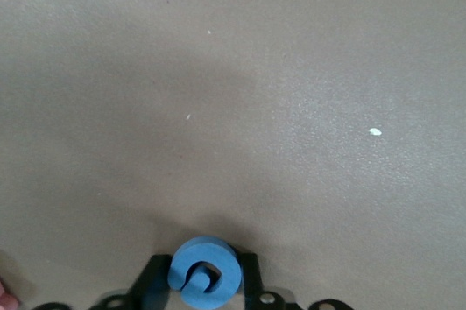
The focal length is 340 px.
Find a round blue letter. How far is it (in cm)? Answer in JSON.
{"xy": [204, 270], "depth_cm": 15.2}
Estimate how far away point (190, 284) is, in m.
0.149
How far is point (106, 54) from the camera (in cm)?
14.1
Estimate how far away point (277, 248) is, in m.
0.155
